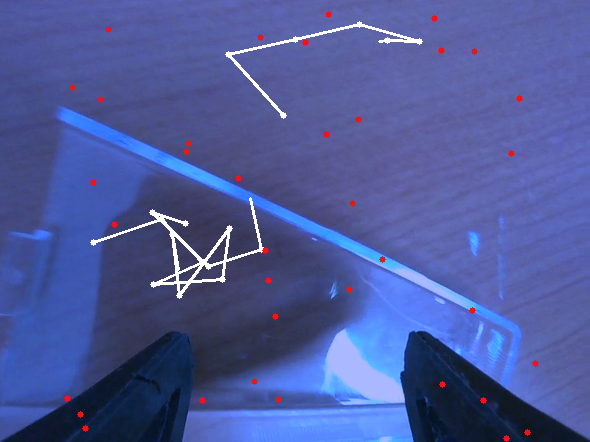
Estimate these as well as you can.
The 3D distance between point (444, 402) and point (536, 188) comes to 9.5 cm.
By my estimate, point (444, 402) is 6.9 cm from the camera.
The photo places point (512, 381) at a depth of 13.0 cm.
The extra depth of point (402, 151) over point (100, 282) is 2.1 cm.
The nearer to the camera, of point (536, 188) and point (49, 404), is point (49, 404).
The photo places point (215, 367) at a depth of 10.2 cm.
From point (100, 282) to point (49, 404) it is 3.4 cm.
